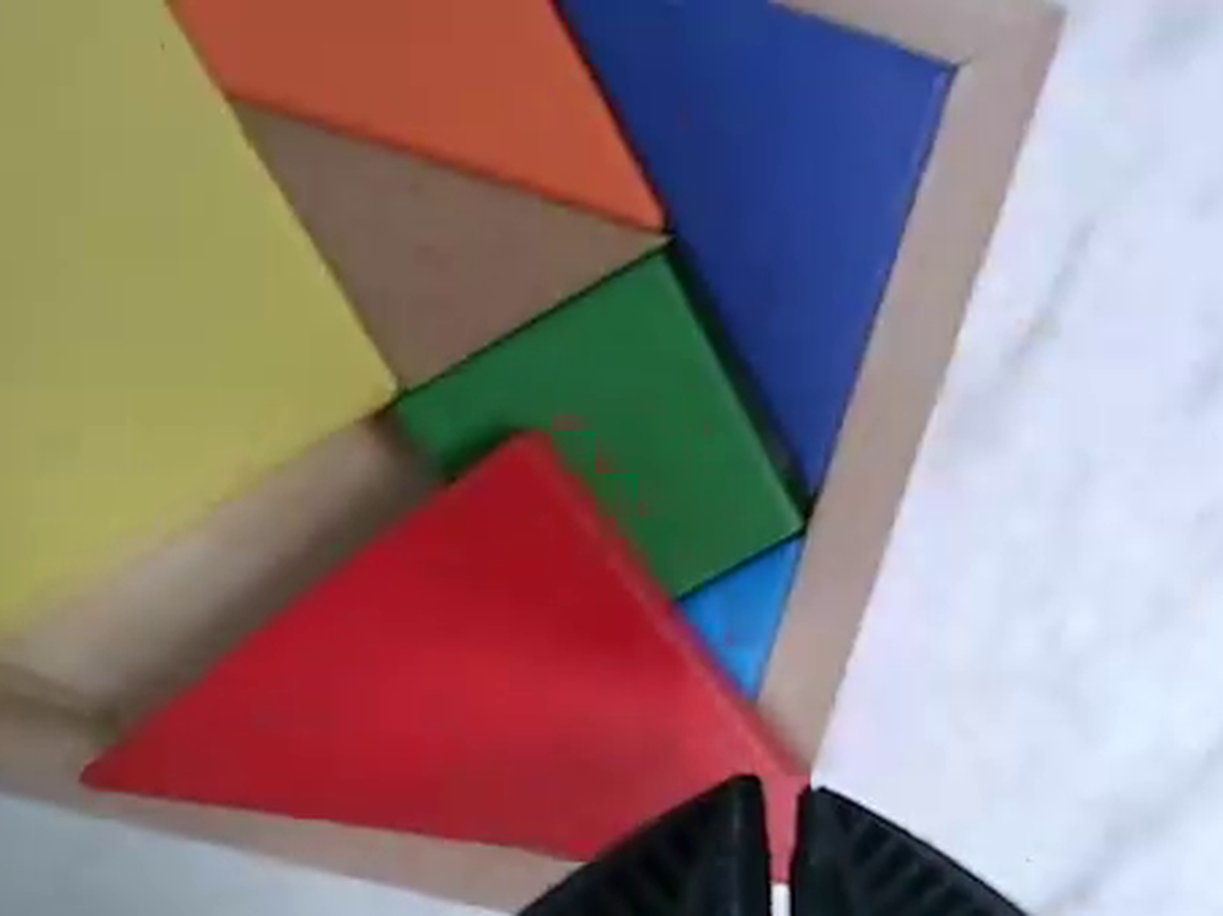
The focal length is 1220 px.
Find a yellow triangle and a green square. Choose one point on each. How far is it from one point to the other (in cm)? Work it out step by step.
Yellow triangle: at (111, 354), depth ~ 13.7 cm
Green square: at (610, 416), depth ~ 14.5 cm
Gap across the image ~ 5.5 cm
Depth gap = 14.5 - 13.7 = 0.8 cm
Straight-line distance = sqrt(gap across the image**2 + depth gap**2) = sqrt(5.5**2 + 0.8**2) = 5.6 cm
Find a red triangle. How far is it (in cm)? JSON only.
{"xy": [464, 688], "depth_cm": 15.2}
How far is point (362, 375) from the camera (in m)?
0.141
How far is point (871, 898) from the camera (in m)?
0.109
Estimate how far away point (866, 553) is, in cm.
15.3
